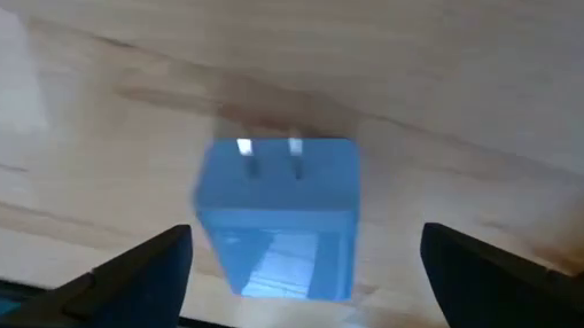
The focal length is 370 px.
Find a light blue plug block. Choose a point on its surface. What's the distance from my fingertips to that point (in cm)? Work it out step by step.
Where the fingertips would meet: at (312, 239), depth ≈ 10.9 cm
Light blue plug block: at (275, 197), depth ≈ 10.3 cm
Forward = object depth − fingertip depth = 10.3 − 10.9 = -0.6 cm
Right of the fingertips ≈ -1.1 cm
Down from the fingertips ≈ -1.3 cm
Straight-line distance = √(forward² + right² + down²) = √((-0.6)² + (-1.1)² + (-1.3)²) = 1.8 cm
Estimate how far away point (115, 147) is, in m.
0.137
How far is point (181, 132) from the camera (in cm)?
12.8
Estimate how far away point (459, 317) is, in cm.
8.8
